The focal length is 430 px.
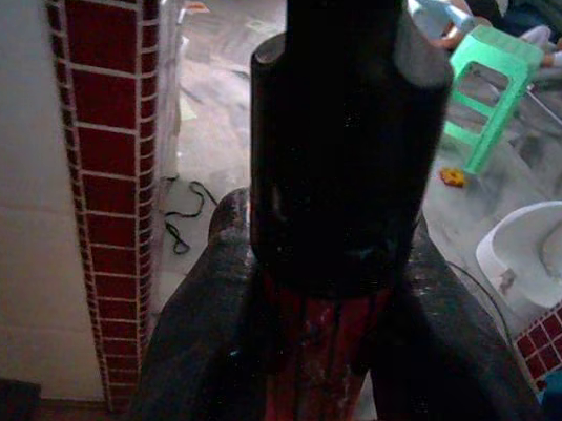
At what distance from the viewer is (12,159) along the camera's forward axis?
359 millimetres

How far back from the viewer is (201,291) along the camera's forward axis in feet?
0.205

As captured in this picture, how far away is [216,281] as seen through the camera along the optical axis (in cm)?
6.3

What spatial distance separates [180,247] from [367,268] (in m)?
0.986

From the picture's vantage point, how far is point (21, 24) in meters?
0.275

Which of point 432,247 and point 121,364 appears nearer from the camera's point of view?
point 432,247

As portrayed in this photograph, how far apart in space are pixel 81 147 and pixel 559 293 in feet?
4.013

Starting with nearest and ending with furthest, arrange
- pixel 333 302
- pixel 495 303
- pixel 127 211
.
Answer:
1. pixel 333 302
2. pixel 127 211
3. pixel 495 303

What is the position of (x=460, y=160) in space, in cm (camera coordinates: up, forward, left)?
(18.2, 153.8, -64.4)

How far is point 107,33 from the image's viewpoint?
0.900 feet

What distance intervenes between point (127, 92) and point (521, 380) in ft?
1.007

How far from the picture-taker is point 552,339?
93.7cm

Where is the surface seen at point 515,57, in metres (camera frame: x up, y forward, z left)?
(0.469, 1.293, -0.716)

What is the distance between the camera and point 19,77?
30.3cm

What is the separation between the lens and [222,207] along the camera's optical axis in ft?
0.288

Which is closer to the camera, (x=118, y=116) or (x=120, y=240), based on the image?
(x=118, y=116)

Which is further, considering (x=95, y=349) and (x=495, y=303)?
(x=495, y=303)

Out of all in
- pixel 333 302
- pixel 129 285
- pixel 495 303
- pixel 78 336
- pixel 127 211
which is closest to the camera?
pixel 333 302

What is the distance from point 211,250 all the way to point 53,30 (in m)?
0.275

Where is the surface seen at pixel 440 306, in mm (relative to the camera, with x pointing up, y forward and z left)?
(-13, 61, -22)

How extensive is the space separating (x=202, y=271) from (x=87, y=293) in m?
0.486

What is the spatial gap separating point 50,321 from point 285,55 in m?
0.604

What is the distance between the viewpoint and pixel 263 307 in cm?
6.4
